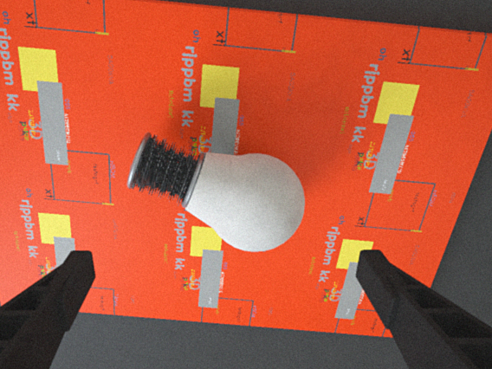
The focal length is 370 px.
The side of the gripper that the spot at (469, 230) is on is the right.
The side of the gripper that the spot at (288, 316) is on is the right.
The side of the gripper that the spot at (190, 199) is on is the left.
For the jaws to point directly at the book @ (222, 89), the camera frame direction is up.
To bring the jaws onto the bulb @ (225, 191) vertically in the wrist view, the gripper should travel 20 mm up.
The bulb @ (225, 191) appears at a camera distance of 144 mm.
